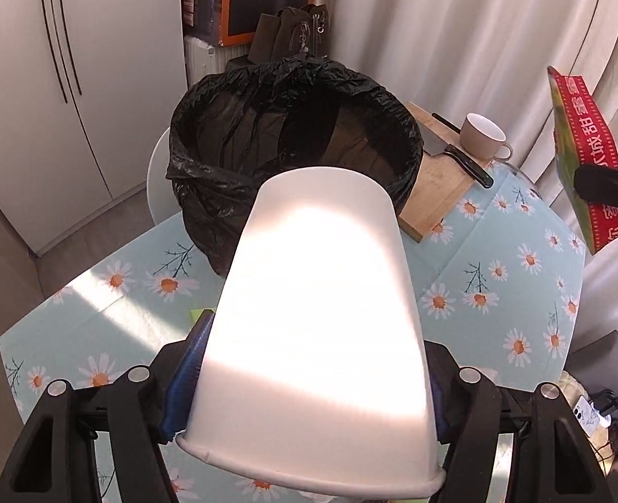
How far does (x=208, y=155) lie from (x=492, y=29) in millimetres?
872

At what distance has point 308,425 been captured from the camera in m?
0.07

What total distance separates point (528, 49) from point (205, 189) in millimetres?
959

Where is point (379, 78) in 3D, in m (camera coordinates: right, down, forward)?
(0.269, -0.640, 0.976)

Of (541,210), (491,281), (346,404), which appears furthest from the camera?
(541,210)

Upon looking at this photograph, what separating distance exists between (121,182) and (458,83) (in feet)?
4.77

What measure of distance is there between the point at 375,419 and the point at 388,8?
1.14 m

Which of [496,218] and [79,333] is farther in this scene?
[496,218]

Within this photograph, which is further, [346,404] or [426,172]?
[426,172]

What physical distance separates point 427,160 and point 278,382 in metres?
0.54

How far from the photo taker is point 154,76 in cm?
97.4

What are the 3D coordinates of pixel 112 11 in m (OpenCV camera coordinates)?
(-0.687, -0.831, 0.627)

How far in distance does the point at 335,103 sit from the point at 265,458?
14.60 inches

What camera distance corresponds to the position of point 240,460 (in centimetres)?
6.3

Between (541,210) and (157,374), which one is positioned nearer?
(157,374)

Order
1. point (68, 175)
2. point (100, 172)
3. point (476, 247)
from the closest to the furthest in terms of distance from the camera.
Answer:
point (476, 247) → point (68, 175) → point (100, 172)

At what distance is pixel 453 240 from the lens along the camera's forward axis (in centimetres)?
44.2

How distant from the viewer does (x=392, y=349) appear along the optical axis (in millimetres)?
83

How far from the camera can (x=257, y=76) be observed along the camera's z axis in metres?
0.31

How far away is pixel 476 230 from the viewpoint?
0.46m

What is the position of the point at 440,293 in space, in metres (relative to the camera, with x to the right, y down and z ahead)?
(0.180, 0.059, 0.384)

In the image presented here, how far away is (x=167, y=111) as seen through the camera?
114.1 cm

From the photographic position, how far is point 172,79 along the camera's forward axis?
1045 millimetres
